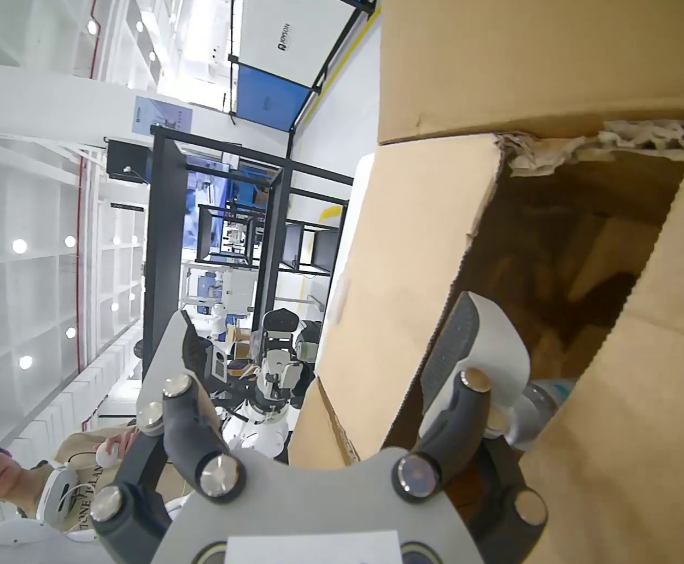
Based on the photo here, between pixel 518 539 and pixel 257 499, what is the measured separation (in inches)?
2.44

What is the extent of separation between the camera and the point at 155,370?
0.083 metres

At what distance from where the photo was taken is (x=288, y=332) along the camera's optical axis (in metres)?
0.435

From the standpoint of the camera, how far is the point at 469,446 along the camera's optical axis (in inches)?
2.44

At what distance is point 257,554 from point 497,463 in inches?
2.51

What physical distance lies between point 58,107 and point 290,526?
4726mm

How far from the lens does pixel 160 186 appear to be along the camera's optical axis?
64.4 cm

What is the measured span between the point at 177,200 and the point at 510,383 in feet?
3.160

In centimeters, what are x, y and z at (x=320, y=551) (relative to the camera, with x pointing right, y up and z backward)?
(-0.4, -5.4, -5.0)

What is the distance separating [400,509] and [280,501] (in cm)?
2.6

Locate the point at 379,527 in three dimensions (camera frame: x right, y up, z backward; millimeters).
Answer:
(8, -51, -53)

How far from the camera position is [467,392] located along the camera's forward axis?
6.9 cm

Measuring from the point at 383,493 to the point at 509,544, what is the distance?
34 millimetres

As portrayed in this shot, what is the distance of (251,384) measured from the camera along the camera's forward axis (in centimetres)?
42.9

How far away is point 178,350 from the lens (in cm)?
8.9

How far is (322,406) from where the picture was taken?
0.256 meters

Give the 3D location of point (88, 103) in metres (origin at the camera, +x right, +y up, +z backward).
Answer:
(-2.998, 2.119, -2.768)

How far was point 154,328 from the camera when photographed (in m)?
0.708
